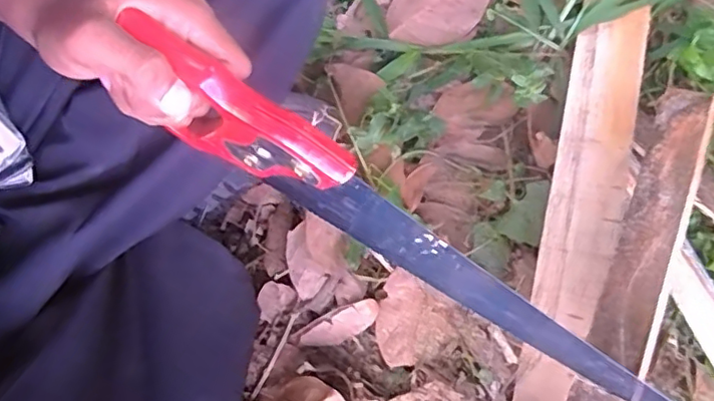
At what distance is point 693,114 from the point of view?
0.464m

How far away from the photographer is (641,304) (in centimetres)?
41.8

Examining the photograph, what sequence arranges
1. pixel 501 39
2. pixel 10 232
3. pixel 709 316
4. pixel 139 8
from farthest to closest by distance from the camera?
pixel 501 39, pixel 709 316, pixel 10 232, pixel 139 8

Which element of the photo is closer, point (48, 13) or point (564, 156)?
point (48, 13)

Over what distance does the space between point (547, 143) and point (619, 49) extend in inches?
4.53

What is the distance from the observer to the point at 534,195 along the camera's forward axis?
52.2 cm

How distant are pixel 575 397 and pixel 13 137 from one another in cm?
41.6

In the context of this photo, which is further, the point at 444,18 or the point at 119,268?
the point at 444,18

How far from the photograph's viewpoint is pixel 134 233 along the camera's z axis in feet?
1.500

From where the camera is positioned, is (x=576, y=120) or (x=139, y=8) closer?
(x=139, y=8)

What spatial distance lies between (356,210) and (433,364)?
0.682ft

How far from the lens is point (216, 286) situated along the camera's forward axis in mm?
482

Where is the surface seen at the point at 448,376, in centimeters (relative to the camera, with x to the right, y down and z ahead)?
(7.6, 14.5, 49.9)

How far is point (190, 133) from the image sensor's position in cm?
35.8

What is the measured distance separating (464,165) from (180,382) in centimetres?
30.8

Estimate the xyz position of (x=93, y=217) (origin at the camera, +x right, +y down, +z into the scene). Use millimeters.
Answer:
(-179, 11, 405)

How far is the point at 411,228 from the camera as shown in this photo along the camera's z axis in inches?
12.91

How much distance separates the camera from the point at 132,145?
1.356ft

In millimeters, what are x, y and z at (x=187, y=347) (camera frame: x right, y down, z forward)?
(-125, 107, 441)

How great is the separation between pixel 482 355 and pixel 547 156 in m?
0.183

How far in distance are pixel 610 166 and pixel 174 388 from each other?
382 millimetres

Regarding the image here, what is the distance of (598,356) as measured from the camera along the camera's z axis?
1.157 ft

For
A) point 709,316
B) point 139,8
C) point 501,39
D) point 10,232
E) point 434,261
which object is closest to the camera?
point 139,8
